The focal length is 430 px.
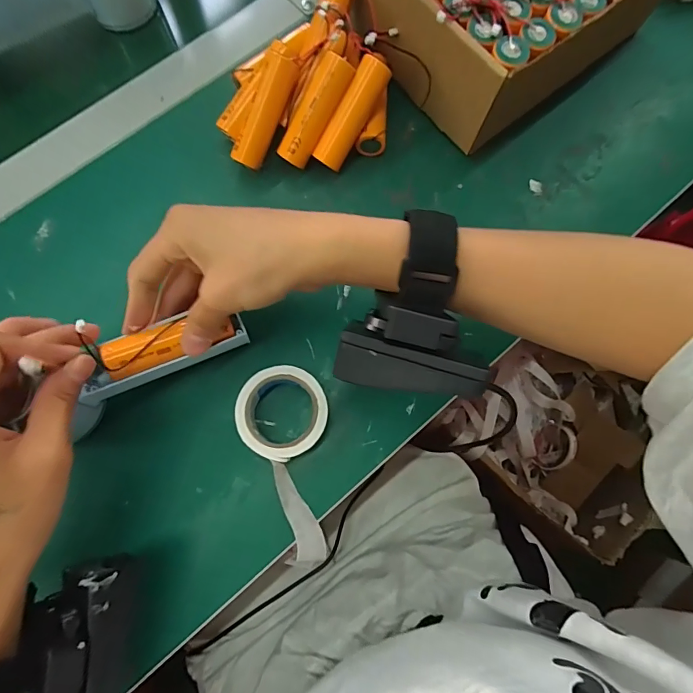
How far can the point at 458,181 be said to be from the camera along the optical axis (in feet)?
1.028

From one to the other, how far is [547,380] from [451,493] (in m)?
0.358

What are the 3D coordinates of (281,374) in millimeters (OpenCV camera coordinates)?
(-40, 17, 261)

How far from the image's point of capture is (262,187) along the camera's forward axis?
305mm

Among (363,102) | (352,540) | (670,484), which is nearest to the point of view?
(670,484)

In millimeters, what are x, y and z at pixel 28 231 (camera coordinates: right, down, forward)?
(-222, -80, 297)

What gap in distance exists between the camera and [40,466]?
0.181 m

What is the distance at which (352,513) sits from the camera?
433mm

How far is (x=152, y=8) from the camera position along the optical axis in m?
0.347

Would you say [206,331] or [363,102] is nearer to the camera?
[206,331]

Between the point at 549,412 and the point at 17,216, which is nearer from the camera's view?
the point at 17,216

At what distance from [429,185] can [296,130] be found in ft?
0.335

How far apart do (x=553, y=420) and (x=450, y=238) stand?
26.15 inches

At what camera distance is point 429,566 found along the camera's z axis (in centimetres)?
37.0

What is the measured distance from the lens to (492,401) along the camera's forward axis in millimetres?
696

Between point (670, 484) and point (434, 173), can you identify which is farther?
point (434, 173)

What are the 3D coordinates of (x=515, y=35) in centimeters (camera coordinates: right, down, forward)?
(10.1, -18.6, 25.4)

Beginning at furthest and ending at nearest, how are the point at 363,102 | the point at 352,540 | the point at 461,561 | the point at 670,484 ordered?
the point at 352,540 > the point at 461,561 > the point at 363,102 > the point at 670,484

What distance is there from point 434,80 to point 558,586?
17.02 inches

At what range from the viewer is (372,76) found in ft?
0.917

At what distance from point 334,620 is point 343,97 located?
38.5 cm

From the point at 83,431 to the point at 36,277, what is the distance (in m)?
0.119

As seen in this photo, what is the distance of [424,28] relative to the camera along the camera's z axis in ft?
0.912
